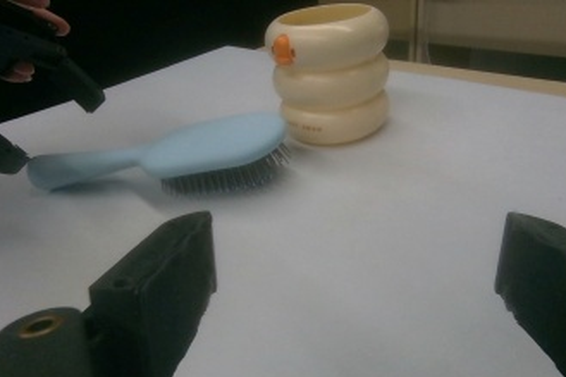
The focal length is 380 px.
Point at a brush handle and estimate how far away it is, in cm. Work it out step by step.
Location: (61, 169)
Endpoints: (83, 151), (85, 179)
Size in the image = √((85 - 83)² + (179 - 151)²) = 28 px
True size ≈ 2.2 cm
Distance = focal length · true size / size in the image = 380 · 2.2 / 28 = 29.9 cm
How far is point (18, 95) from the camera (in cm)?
56.8
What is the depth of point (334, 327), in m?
0.188
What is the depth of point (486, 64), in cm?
156.9
